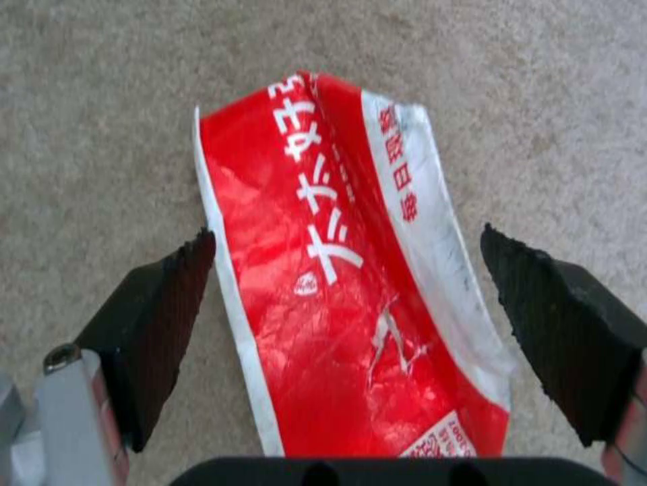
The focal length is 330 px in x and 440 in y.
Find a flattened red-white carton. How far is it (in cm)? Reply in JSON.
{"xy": [337, 270], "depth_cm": 13.3}
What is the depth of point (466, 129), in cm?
19.4
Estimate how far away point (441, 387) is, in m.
0.122
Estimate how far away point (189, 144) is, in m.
0.156
